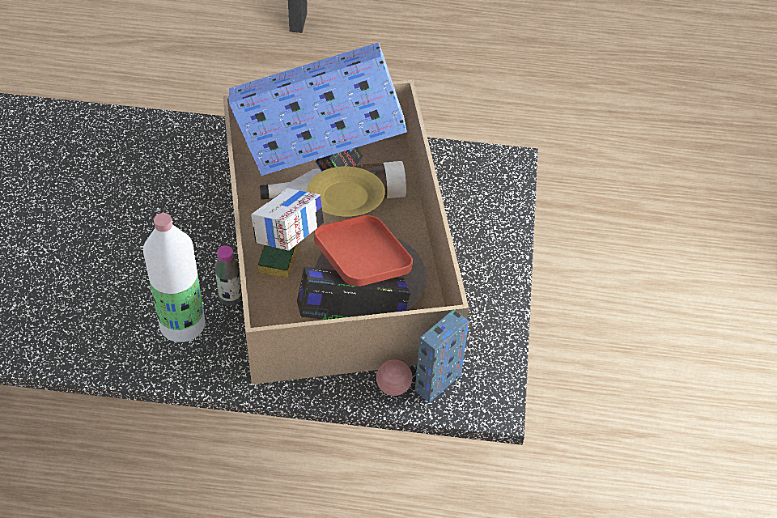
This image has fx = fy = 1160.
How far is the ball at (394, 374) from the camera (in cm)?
209.4
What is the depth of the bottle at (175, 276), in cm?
209.8
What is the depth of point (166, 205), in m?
2.434
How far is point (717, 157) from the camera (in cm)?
351.0
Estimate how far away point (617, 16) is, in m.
3.905
